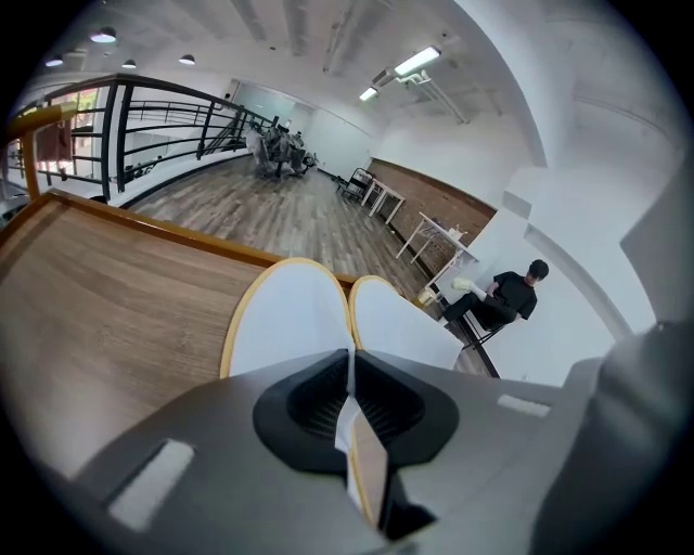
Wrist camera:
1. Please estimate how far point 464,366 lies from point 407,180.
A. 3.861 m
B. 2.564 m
A.
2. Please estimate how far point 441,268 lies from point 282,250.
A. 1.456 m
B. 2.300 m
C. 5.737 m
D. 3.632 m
B.
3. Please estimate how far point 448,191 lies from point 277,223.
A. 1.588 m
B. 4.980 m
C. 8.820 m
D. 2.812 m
D.
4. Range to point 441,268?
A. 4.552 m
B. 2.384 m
B.
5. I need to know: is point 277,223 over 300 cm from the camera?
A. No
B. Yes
A.
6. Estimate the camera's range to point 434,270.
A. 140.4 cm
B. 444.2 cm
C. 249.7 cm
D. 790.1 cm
C.
